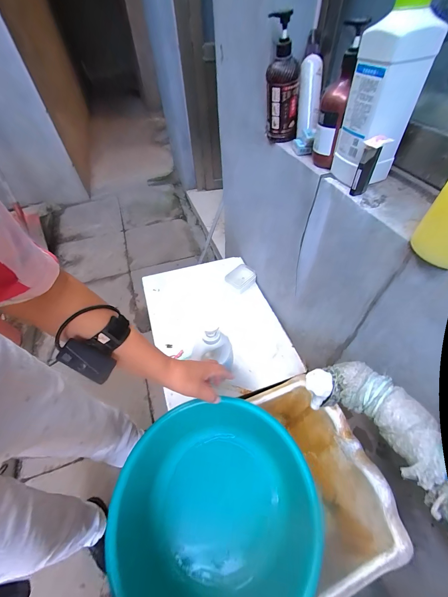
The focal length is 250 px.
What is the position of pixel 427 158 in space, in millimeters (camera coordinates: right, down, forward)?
(343, -236, 408)

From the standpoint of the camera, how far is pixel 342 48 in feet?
1.53

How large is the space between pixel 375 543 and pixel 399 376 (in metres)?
0.41

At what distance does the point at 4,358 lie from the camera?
42.3 cm

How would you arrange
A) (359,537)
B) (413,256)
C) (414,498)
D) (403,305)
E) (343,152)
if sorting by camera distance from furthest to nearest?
(359,537), (414,498), (343,152), (403,305), (413,256)

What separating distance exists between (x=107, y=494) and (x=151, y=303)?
73.9 centimetres

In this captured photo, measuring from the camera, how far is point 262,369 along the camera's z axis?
800 mm

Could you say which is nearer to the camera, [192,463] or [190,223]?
[192,463]

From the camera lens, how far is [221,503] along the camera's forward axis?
1.800 feet

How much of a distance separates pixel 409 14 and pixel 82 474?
1477 millimetres

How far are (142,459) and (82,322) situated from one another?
0.42m

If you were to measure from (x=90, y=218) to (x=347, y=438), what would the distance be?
7.055ft

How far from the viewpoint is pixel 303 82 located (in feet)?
1.76

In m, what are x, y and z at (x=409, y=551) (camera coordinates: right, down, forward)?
(0.365, 0.498, 0.484)

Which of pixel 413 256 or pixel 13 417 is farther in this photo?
pixel 13 417

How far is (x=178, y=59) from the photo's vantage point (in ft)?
4.51

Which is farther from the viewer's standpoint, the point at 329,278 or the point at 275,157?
the point at 275,157

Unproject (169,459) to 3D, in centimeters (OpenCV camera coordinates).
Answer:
(-12.9, 38.5, 59.3)

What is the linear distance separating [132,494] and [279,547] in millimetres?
323

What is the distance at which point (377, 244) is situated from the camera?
1.376ft

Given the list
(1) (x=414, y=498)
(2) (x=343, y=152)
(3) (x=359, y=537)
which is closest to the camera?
(2) (x=343, y=152)

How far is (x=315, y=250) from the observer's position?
59.0 cm

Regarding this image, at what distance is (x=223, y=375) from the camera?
48.2 centimetres
